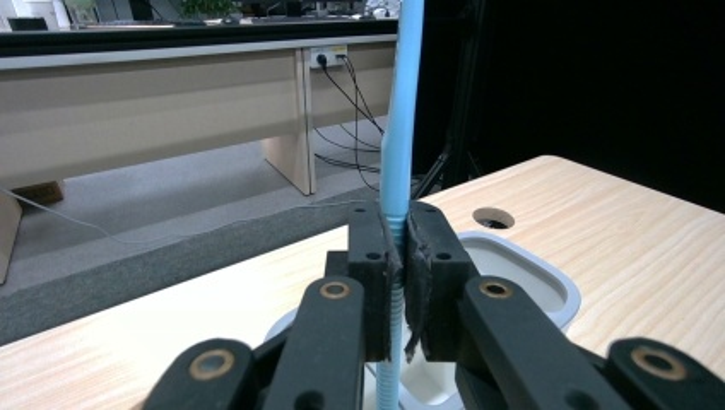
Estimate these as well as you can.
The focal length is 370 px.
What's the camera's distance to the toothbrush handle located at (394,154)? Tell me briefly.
96 mm or so.

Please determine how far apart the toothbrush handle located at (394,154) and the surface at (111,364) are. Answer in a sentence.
My estimate is 296 mm.

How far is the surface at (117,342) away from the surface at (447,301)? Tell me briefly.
About 315 mm, straight-line.

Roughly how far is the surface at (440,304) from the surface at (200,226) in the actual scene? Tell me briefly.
Best guess: 1702 mm.

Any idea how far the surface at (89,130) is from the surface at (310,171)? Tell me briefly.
Roughly 851 mm in a straight line.

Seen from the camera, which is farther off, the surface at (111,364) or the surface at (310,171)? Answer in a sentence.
The surface at (310,171) sits farther back.

